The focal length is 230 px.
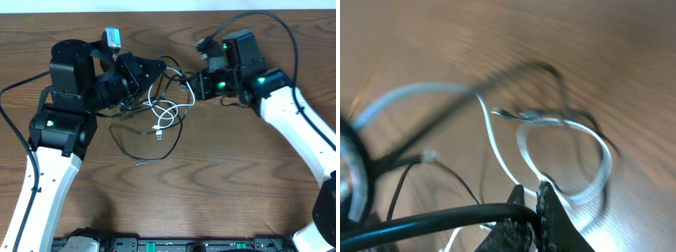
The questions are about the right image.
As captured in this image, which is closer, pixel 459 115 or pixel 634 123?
pixel 634 123

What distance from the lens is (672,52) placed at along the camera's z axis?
0.752ft

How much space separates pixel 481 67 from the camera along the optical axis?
16.54 inches

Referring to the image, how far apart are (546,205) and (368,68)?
0.834m

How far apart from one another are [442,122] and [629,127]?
34.3cm

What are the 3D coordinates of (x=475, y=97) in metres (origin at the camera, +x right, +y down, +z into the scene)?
(-0.057, -0.052, 0.416)

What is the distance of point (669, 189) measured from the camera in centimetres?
21.0

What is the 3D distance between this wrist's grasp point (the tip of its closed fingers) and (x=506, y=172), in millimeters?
248

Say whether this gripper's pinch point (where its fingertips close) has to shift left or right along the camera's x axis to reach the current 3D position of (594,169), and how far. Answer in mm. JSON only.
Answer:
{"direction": "right", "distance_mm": 94}

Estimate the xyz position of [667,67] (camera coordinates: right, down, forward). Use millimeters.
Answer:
(173, -63, 230)

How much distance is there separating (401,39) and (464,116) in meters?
0.389

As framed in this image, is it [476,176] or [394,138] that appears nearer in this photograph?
[476,176]

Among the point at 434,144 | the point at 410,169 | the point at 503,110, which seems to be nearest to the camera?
the point at 503,110

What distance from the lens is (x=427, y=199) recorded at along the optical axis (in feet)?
1.463

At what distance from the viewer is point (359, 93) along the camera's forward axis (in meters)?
0.762

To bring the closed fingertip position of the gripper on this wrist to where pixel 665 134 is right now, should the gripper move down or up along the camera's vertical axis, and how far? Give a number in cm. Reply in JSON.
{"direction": "up", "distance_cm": 2.5}

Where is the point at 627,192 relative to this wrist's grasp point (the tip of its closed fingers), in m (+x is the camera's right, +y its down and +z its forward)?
(0.121, 0.037, 0.138)

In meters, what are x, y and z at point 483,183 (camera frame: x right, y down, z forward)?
(-0.038, 0.091, 0.364)

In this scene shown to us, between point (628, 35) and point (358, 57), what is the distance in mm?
755

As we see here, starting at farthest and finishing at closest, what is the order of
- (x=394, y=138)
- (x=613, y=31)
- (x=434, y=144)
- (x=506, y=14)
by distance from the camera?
1. (x=394, y=138)
2. (x=434, y=144)
3. (x=506, y=14)
4. (x=613, y=31)

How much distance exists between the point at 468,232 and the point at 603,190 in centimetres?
22.5

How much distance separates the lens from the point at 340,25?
0.663 metres

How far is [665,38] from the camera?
236mm

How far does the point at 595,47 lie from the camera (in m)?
0.287

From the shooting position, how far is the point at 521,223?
6.9 cm

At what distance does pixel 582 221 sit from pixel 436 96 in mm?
377
